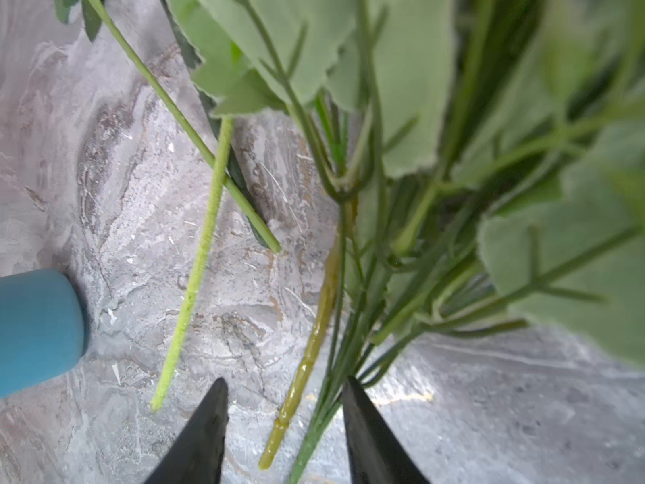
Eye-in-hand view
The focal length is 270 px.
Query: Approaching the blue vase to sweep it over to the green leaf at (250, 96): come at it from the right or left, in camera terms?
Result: Left.
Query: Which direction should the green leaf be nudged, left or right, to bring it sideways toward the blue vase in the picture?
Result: Left.
